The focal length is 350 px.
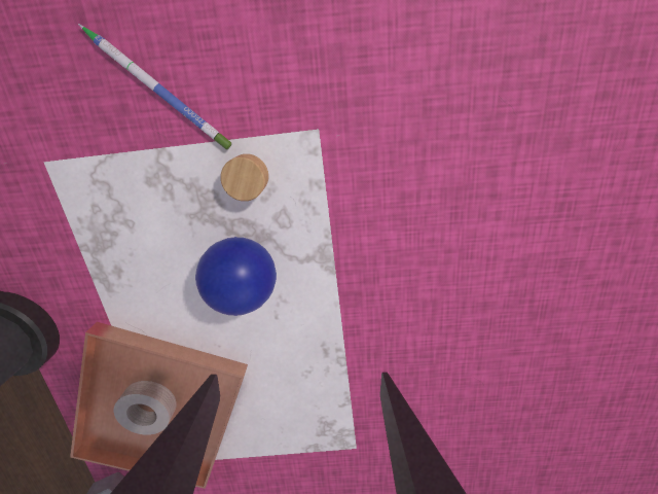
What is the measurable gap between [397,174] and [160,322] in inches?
10.84

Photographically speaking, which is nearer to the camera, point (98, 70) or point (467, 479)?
point (98, 70)

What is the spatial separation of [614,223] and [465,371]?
7.93 inches

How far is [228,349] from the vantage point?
37.0 cm

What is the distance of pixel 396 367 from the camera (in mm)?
379

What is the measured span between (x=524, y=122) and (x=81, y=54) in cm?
35.1

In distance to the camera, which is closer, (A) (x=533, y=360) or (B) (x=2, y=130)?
(B) (x=2, y=130)

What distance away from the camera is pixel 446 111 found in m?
0.281

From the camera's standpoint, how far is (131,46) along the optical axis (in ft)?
0.866

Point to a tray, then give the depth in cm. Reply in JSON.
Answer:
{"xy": [134, 366], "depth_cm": 37.5}

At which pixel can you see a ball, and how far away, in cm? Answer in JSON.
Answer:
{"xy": [235, 276], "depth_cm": 26.7}

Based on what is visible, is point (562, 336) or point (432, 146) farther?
point (562, 336)

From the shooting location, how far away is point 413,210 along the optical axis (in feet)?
1.025

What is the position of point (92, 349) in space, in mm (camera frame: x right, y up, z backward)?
(-244, -105, -360)

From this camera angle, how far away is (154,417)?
0.390 m

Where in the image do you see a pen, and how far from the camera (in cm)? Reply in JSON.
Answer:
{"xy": [157, 87], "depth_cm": 26.8}

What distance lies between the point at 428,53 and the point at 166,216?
0.257m

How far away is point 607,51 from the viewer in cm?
26.5

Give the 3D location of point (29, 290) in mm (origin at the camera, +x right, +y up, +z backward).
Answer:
(-294, -43, -343)

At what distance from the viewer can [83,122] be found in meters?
0.285

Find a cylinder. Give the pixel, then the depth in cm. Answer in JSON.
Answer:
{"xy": [244, 177], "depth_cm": 27.8}
